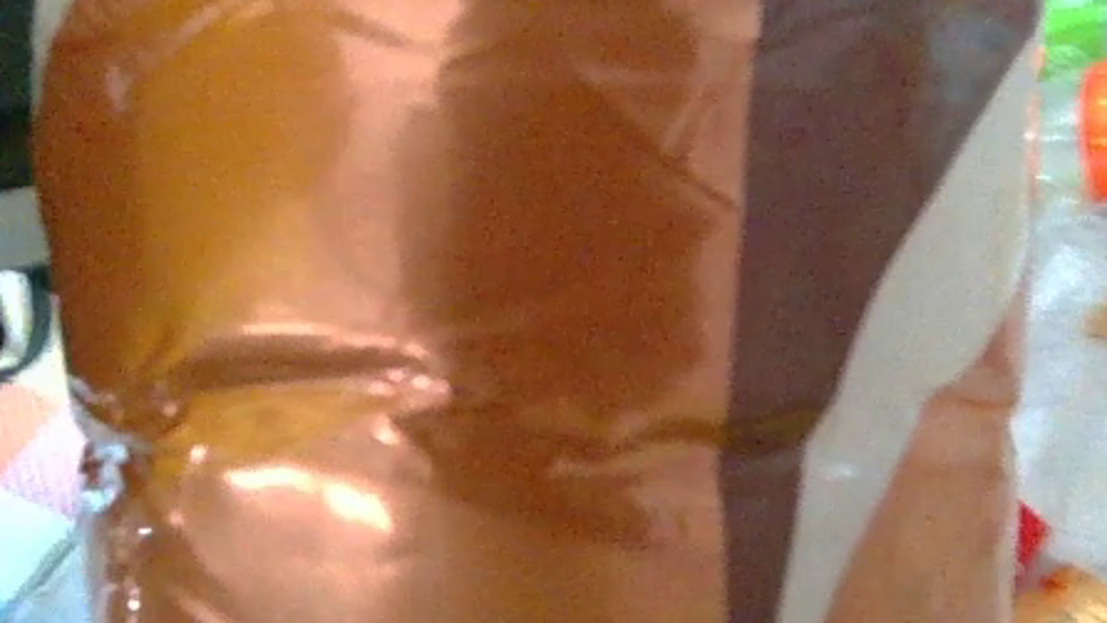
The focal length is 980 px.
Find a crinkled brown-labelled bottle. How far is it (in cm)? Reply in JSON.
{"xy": [519, 346], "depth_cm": 4.9}
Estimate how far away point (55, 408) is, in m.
0.74
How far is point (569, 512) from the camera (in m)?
0.05
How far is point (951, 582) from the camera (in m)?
0.06
